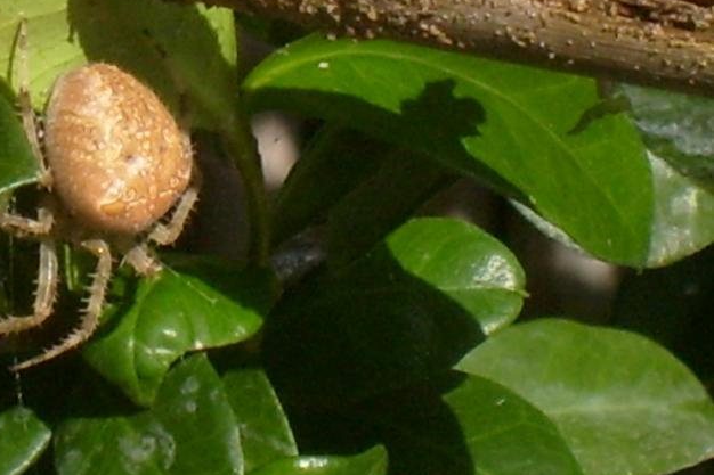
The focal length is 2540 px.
Question: how big is the green leaf at [484, 129] lengthwise
Answer: around 3.4 centimetres

